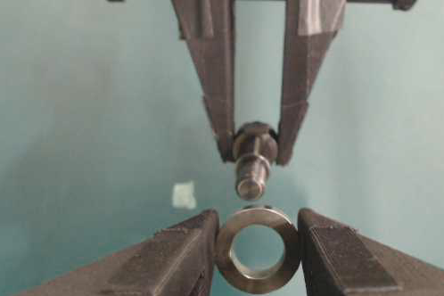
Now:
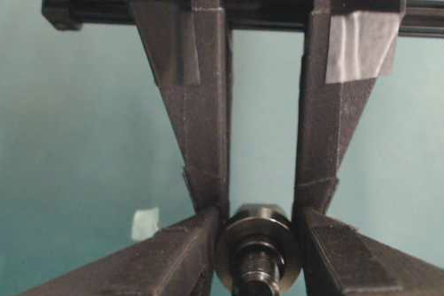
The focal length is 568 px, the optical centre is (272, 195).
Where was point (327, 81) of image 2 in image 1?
[298, 35]
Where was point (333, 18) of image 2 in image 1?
out of view
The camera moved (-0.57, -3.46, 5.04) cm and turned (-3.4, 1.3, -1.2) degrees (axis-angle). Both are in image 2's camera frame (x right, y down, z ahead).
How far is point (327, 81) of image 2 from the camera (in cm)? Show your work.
Same point in image 1: (298, 35)
Lens distortion: small
Corrected for the turn = (298, 35) rotated by (3.4, -1.3, 1.2) degrees = (289, -1)
Shift in y = -1 - 81 = -82 px
Pixels from centre = -1 - 195 = -196 px
Depth = (focal length * move down - pixels from centre * move ahead) / shift = (568 * (-3.46) - (-196) * 5.04) / (-82) = (-1965.28 - (-987.84)) / (-82) = -977.44 / (-82) = 11.9 cm
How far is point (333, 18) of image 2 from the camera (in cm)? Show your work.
Same point in image 1: out of view, so can't triangulate
Depth by eye ≈ 11.8 cm
